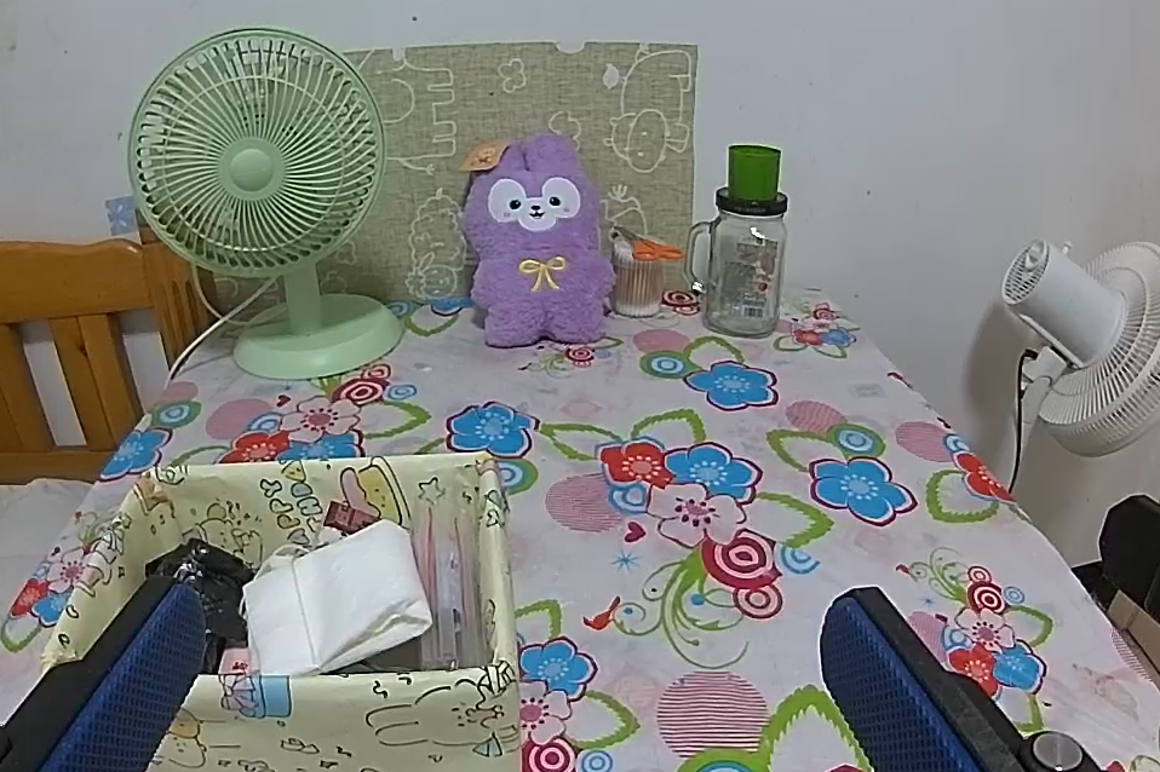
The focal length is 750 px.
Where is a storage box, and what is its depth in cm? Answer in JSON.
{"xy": [355, 739], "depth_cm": 25.9}
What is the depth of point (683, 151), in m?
0.79
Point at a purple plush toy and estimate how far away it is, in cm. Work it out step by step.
Pixel: (530, 220)
Opposite edges: (474, 250), (599, 233)
Apparent size = √((599 - 474)² + (250 - 233)²) = 126 px
Actual size ≈ 12.5 cm
Depth = focal length × actual size / apparent size = 750 × 12.5 / 126 = 74.4 cm
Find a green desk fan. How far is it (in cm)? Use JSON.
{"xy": [254, 138], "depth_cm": 54.4}
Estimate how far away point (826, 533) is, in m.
0.45
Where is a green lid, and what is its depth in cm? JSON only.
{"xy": [752, 166], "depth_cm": 66.4}
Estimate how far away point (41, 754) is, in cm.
6.3
